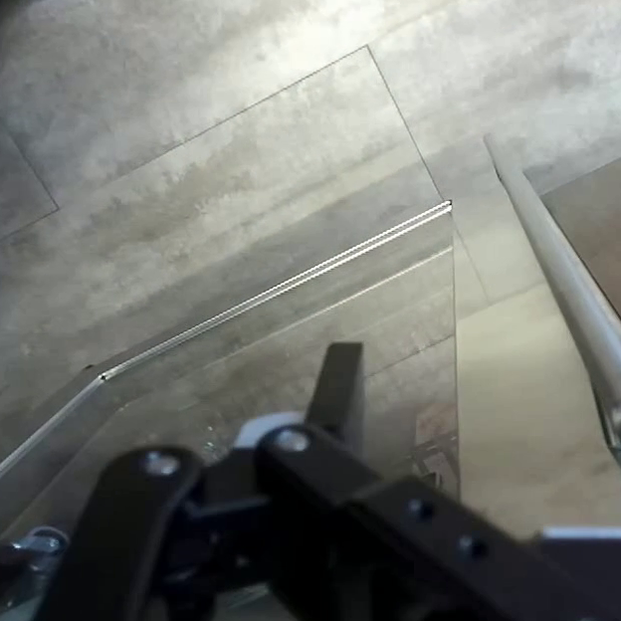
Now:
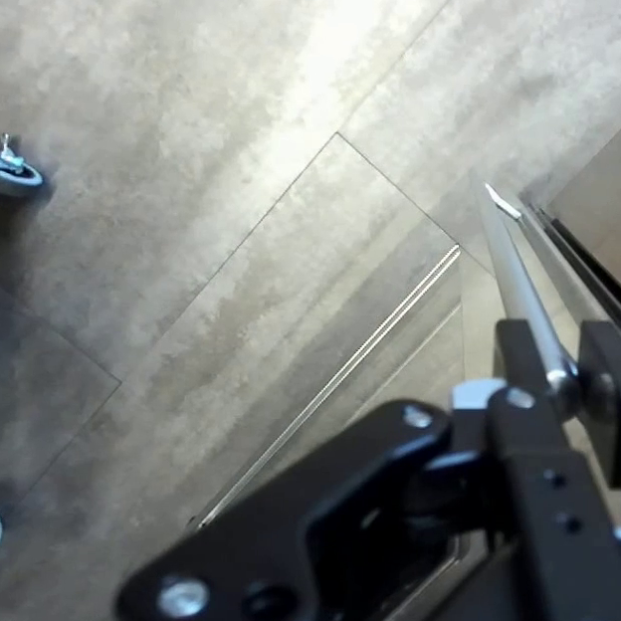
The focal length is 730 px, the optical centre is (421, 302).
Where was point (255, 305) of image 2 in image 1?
[223, 182]
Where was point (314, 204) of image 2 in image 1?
[319, 107]
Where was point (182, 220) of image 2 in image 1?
[180, 71]
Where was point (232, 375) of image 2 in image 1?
[175, 242]
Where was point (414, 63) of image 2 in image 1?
[466, 8]
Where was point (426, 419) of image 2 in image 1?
on the gripper
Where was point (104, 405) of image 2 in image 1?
[33, 225]
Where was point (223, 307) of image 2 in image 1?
[190, 172]
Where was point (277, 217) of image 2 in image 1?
[276, 105]
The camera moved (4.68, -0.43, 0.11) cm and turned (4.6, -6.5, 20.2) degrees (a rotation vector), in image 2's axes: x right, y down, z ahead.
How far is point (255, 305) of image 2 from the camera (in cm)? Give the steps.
In image 1: (223, 182)
Lens distortion: small
Corrected for the turn = (223, 182) rotated by (-4.6, 6.5, -20.2) degrees = (291, 302)
Shift in x = 291 − 255 = 36 px
Pixels from centre = 291 − 421 = -130 px
Depth = (focal length × move right − pixels from centre × move ahead) ÷ shift = (730 × 4.68 − (-130) × 0.11) ÷ 36 = (3416.4 − (-14.3)) ÷ 36 = 3430.7 ÷ 36 = 95.3 cm
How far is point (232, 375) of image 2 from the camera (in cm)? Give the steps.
In image 1: (175, 242)
Lens distortion: small
Corrected for the turn = (175, 242) rotated by (-4.6, 6.5, -20.2) degrees = (267, 372)
Shift in x = 267 − 232 = 35 px
Pixels from centre = 267 − 421 = -154 px
Depth = (focal length × move right − pixels from centre × move ahead) ÷ shift = (730 × 4.68 − (-154) × 0.11) ÷ 35 = (3416.4 − (-16.94)) ÷ 35 = 3433.34 ÷ 35 = 98.1 cm
